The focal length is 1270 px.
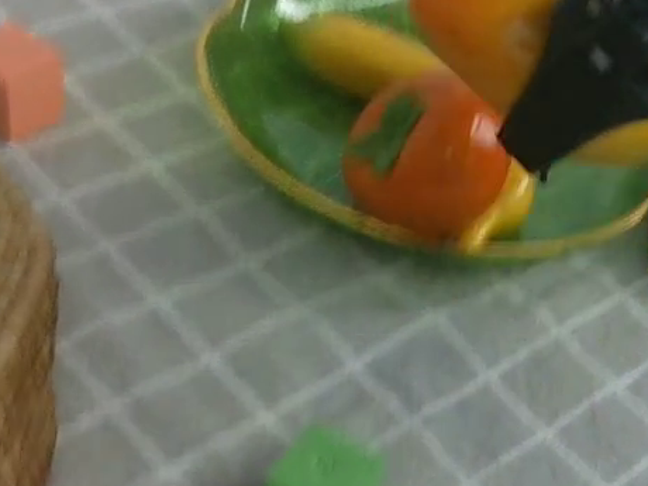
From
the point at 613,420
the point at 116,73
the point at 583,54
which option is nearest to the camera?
the point at 583,54

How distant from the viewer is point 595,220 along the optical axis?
0.66 meters

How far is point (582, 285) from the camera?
672mm

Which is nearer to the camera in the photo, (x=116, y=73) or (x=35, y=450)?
(x=35, y=450)

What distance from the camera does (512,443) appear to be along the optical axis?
57.8 cm

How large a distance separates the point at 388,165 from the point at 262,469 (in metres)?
0.15

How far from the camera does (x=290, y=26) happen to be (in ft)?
2.34

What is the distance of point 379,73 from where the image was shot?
680 mm

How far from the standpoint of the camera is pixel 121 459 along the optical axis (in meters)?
0.54

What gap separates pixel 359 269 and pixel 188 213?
91 mm

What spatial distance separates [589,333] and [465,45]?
0.19 meters

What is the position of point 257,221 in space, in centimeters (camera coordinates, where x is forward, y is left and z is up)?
(66.9, 3.4, 1.1)

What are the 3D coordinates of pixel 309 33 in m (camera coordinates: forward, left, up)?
(0.704, 0.007, 0.113)

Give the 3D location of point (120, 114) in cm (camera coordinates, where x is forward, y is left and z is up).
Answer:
(71.7, 10.7, 6.8)

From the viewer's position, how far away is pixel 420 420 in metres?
0.58

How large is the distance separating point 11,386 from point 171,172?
0.29 metres

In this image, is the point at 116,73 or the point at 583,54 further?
the point at 116,73

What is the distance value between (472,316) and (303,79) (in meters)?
0.17

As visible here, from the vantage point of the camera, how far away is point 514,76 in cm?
50.8

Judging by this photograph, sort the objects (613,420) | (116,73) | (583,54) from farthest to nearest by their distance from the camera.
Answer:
(116,73), (613,420), (583,54)

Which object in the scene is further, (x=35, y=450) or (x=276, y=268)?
(x=276, y=268)

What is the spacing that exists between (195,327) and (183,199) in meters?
0.09

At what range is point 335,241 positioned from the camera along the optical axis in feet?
2.19
